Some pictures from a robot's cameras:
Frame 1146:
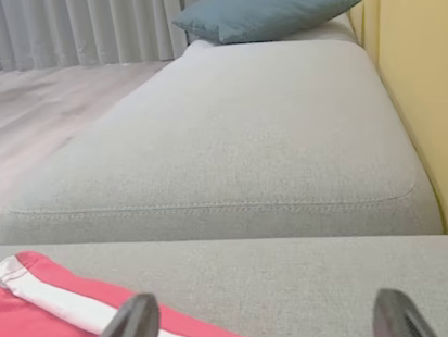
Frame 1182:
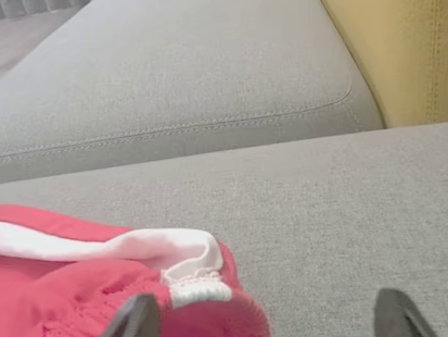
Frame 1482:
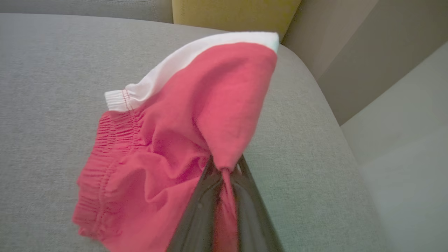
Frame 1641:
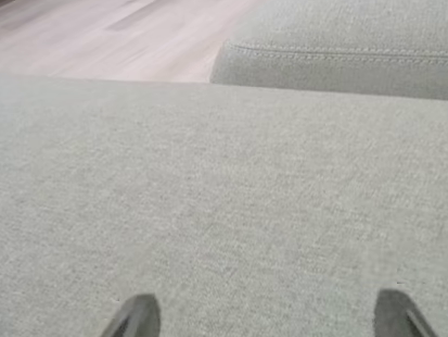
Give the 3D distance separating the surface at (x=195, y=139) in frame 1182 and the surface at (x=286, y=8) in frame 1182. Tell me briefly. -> Approximately 43.4 centimeters.
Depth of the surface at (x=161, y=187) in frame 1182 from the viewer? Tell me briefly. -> Estimated at 38.2 centimeters.
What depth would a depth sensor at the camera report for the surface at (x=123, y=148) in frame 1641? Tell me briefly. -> Close to 30.8 centimeters.
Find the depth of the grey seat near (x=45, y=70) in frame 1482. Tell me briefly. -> That's 20.7 centimeters.
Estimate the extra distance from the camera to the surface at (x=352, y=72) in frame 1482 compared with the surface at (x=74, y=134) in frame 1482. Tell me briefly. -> Close to 19.2 centimeters.
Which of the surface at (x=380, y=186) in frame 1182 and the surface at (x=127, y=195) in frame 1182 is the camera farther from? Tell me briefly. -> The surface at (x=127, y=195) in frame 1182 is further away.
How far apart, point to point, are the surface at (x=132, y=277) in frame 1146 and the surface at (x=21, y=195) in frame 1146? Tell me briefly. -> My estimate is 36.6 centimeters.
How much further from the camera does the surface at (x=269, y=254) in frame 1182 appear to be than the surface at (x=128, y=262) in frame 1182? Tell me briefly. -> Estimated 9.0 centimeters.
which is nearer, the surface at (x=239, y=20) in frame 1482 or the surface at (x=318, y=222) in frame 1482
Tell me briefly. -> That would be the surface at (x=318, y=222) in frame 1482.
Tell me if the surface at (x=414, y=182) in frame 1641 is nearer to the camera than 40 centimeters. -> yes
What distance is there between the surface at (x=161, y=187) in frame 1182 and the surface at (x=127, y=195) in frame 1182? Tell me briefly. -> Straight line: 2.5 centimeters.
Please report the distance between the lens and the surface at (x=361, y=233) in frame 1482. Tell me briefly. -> I'd say 19.1 centimeters.
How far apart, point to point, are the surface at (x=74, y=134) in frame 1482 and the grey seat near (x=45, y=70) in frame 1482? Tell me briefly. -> The distance is about 11.4 centimeters.
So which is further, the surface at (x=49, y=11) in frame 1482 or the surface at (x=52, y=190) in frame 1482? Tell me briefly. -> I'd go with the surface at (x=49, y=11) in frame 1482.
